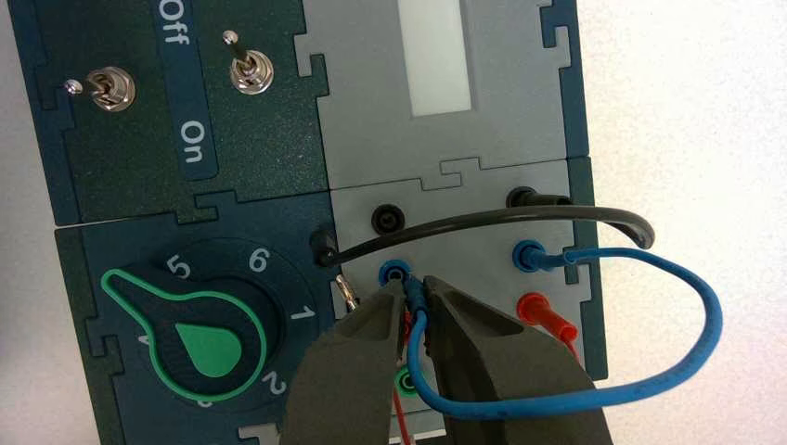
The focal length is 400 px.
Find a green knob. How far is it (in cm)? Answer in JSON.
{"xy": [210, 347], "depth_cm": 14.0}
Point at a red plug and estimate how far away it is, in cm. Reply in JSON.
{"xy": [543, 313], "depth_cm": 15.4}
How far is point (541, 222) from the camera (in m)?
0.164
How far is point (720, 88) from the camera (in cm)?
25.2
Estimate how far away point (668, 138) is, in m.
0.253
